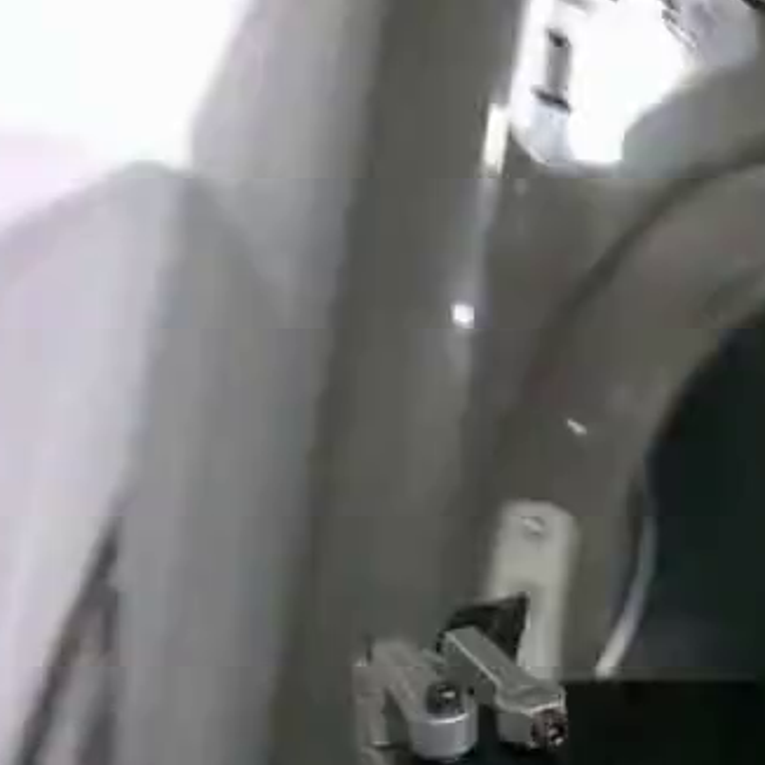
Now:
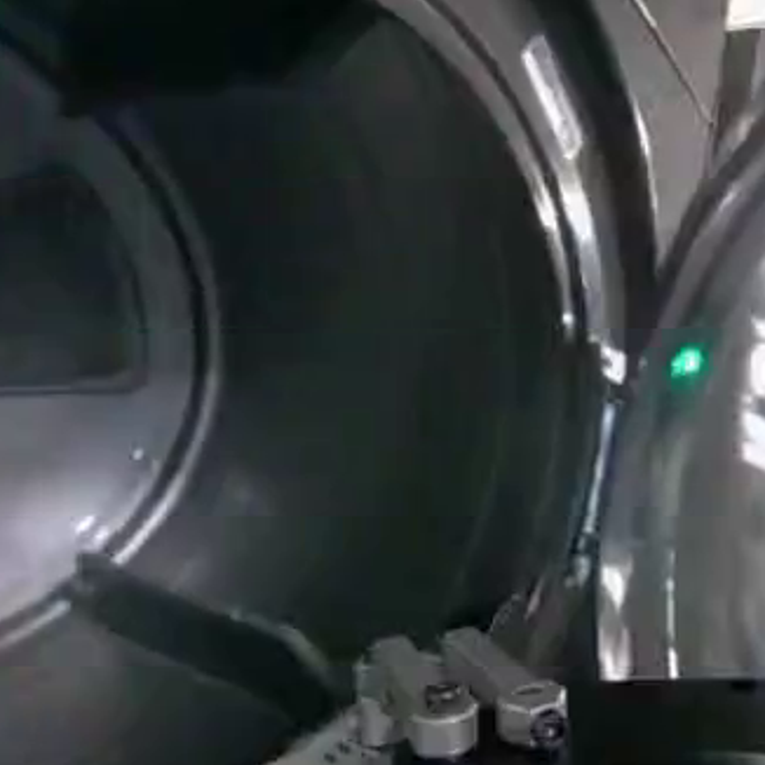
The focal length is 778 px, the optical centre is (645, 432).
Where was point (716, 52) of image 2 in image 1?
out of view
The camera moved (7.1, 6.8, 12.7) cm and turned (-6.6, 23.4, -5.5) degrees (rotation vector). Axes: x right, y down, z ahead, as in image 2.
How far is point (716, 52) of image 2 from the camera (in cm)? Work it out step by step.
In image 1: out of view, so can't triangulate
Depth by eye ≈ 67.4 cm
